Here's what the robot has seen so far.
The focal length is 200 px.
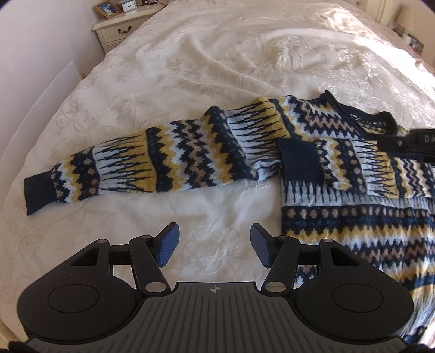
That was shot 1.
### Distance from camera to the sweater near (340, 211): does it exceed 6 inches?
Yes.

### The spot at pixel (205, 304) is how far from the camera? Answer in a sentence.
It's 2.1 inches away.

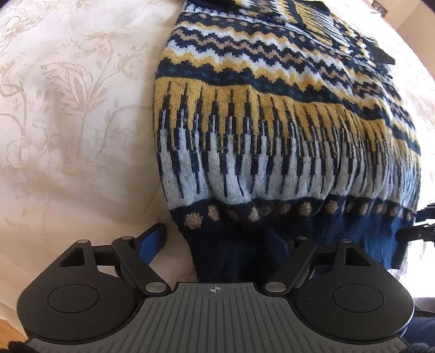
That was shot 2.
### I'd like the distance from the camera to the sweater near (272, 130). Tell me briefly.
Close to 5.3 inches.

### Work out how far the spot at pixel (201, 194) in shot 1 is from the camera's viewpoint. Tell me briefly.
10.7 inches, roughly.

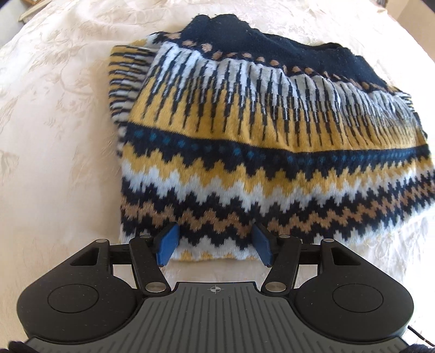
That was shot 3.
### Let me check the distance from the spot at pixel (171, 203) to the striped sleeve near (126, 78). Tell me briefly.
Roughly 4.9 inches.

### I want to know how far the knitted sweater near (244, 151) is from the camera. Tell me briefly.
5.9 inches or so.

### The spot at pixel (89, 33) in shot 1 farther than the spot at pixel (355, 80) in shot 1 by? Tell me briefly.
23.6 inches behind.

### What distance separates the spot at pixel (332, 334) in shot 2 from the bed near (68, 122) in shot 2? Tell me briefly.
roughly 6.7 inches

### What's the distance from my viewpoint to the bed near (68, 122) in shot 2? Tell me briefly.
Looks like 4.2 inches.

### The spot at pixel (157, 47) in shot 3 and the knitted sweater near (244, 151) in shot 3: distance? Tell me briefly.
Approximately 5.7 inches.

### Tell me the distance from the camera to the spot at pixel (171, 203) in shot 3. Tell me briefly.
Around 5.5 inches.

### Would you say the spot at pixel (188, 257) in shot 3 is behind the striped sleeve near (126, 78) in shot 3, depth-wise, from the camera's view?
No.

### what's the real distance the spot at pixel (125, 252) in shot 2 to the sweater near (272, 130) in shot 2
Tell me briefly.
Just about 4.6 inches.

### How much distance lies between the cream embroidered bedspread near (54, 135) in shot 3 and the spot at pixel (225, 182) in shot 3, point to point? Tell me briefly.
~6.8 inches

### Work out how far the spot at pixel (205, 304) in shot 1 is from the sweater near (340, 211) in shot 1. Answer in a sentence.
It's about 9.6 inches.

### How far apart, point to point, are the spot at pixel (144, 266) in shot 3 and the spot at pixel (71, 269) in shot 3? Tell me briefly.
Approximately 1.2 inches.

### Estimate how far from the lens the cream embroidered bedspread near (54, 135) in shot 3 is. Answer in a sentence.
It's 5.9 inches away.

